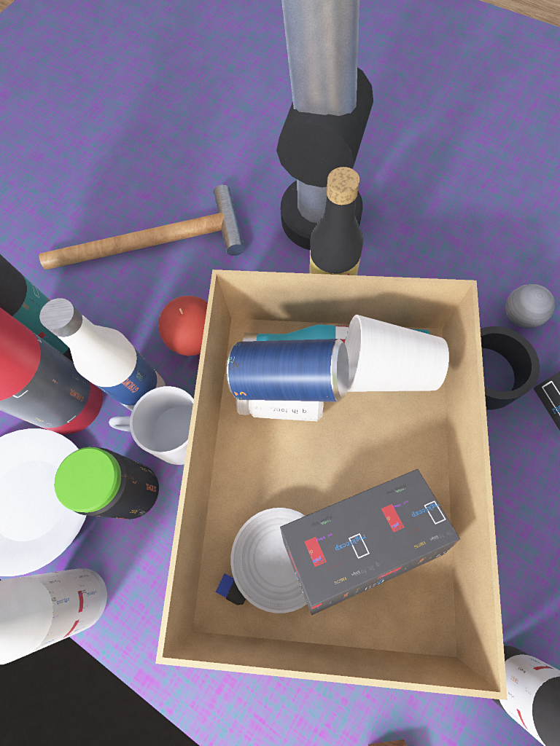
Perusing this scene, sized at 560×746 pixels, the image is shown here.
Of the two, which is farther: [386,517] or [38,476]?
[38,476]

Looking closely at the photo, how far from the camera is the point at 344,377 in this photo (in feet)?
1.588

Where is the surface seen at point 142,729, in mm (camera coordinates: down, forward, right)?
(681, 875, -262)

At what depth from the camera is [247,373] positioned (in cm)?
48.0

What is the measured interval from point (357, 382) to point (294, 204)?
1.039 ft

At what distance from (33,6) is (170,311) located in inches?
31.18

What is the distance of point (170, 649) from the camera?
43.1cm

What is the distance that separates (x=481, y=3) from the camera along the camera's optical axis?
83.5cm

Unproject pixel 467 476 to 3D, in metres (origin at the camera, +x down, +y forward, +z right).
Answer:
(0.111, 0.494, 0.201)

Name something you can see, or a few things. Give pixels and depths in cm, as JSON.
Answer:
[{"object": "bottle", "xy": [337, 228], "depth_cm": 47.5}, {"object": "jar", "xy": [105, 484], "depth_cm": 44.1}]

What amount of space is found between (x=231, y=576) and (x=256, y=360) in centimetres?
25.7

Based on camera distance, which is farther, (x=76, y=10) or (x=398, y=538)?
(x=76, y=10)

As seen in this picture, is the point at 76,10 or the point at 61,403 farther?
the point at 76,10

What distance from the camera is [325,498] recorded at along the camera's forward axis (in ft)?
1.822

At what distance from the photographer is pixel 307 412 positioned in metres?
0.544

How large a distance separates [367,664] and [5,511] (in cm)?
45.7

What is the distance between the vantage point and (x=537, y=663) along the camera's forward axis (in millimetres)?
429

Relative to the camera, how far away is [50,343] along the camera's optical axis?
0.565 meters
